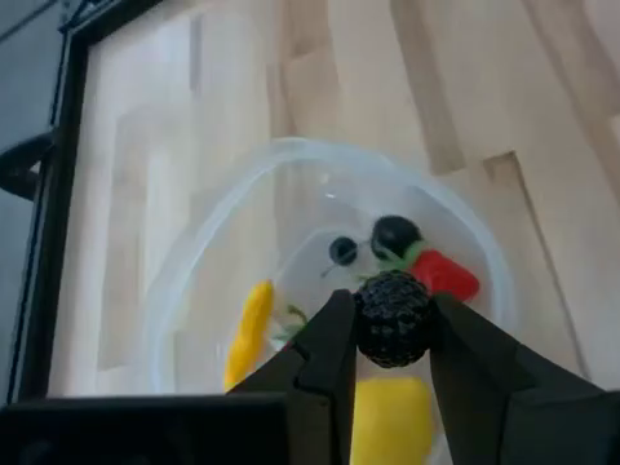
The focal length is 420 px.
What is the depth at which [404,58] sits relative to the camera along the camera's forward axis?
258mm

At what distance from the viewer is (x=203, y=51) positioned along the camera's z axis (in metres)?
0.365

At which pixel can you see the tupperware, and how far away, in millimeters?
(200, 264), 290 millimeters

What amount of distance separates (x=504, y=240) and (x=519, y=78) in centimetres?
9.2

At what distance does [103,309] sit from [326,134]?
21.0 centimetres

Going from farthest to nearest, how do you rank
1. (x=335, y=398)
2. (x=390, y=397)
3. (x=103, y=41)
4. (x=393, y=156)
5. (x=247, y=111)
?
1. (x=103, y=41)
2. (x=247, y=111)
3. (x=393, y=156)
4. (x=390, y=397)
5. (x=335, y=398)

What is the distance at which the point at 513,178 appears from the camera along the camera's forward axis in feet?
0.660

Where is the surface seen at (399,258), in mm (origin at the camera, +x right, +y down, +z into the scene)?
(42, 12, 193)

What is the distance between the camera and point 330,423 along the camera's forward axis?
0.065m

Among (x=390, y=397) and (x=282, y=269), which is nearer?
(x=390, y=397)

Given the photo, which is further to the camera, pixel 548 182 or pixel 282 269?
pixel 282 269

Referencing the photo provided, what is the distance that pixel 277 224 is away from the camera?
0.267m

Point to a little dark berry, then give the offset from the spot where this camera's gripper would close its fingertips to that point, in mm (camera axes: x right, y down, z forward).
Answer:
(395, 317), offset (-1, -1, -13)

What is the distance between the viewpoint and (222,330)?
26.3cm

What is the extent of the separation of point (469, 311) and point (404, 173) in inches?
6.09

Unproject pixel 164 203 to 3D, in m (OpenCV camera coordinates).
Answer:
(-0.109, -0.022, 0.329)

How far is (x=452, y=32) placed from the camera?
0.246 meters

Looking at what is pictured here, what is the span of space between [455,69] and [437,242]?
106mm

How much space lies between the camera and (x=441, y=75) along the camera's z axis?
0.790 feet
